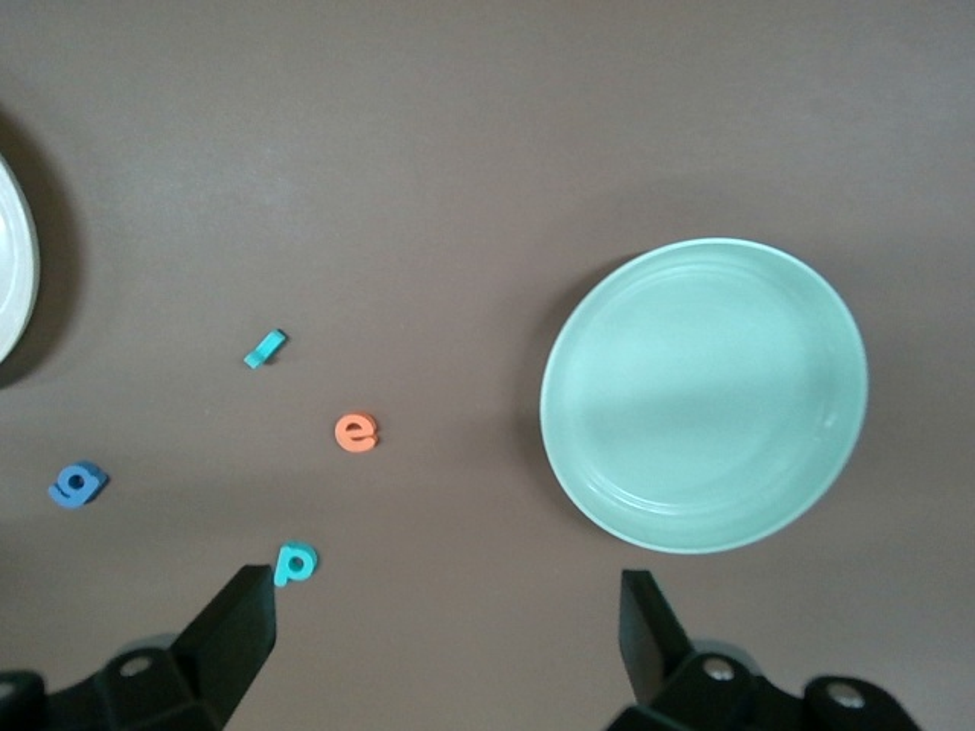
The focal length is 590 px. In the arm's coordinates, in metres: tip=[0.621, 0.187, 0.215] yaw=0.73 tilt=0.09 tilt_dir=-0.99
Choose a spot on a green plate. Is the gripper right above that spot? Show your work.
Green plate: at (704, 396)
Where the gripper would land: (475, 392)
Gap right in the image: about 0.147 m
Gap up in the image: about -0.004 m
Image right, in the arm's axes = (cos(yaw), sin(yaw)) = (cos(0.73), sin(0.73)) = (0.745, 0.667)
Image up, in the arm's axes = (-sin(yaw), cos(yaw)) = (-0.667, 0.745)
Move = gap right * image right + gap up * image up = 0.147 * (0.745, 0.667) + (-0.004) * (-0.667, 0.745) = (0.112, 0.095) m
Goal = tip + move = (0.621, 0.187) + (0.112, 0.095) = (0.733, 0.282) m
Distance to move = sqrt(0.112^2 + 0.095^2) = 0.147 m
Lined up (within 0.02 m)? 0.147 >= 0.02, so no
